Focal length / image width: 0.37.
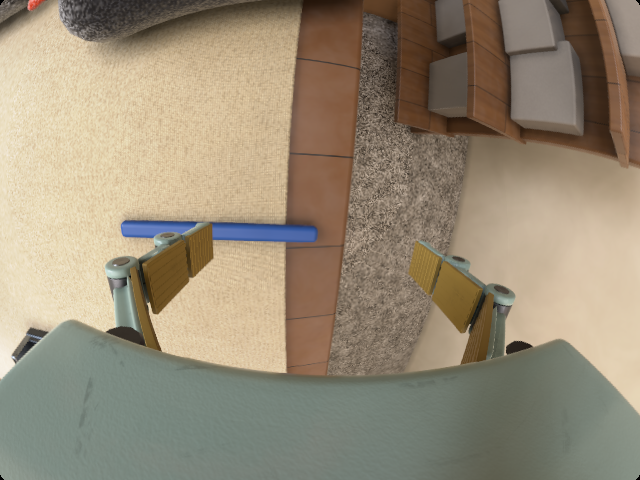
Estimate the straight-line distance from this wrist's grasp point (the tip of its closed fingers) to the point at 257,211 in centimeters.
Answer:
15.4

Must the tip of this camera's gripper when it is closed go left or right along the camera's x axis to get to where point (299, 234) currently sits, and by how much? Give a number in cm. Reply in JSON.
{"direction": "left", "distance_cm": 2.4}

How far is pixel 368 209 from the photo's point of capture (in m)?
1.208

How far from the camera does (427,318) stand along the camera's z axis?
1.681 metres

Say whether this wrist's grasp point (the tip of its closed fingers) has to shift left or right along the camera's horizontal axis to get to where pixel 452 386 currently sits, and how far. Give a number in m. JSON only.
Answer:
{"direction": "right", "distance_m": 0.025}

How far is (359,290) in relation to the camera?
54.67 inches

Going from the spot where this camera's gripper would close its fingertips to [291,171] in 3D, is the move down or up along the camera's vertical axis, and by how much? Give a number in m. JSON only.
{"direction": "up", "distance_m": 0.103}

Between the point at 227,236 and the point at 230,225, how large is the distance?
16mm

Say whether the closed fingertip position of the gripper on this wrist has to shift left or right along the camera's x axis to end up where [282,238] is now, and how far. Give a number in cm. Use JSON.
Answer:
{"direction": "left", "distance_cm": 4.8}

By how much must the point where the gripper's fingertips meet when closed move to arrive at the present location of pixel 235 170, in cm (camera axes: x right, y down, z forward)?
(-10.7, -10.0, 9.3)

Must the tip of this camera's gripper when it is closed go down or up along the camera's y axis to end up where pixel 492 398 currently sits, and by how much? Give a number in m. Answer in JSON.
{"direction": "down", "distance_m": 0.016}

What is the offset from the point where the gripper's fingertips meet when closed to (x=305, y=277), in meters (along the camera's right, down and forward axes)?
(-0.019, 0.053, 0.189)

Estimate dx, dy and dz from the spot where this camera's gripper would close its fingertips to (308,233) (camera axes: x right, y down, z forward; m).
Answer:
(-0.011, -0.017, 0.140)

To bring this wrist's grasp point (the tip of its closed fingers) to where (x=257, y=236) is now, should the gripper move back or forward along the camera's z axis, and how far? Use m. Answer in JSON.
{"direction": "forward", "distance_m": 0.122}

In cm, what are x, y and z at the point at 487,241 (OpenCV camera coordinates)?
(97.2, 0.9, 115.4)

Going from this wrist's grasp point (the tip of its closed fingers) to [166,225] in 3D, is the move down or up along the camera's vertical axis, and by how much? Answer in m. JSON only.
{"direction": "up", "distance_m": 0.028}

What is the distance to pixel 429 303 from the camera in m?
1.635

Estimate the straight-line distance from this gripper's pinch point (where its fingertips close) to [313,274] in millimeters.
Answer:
197

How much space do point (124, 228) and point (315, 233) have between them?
284 millimetres
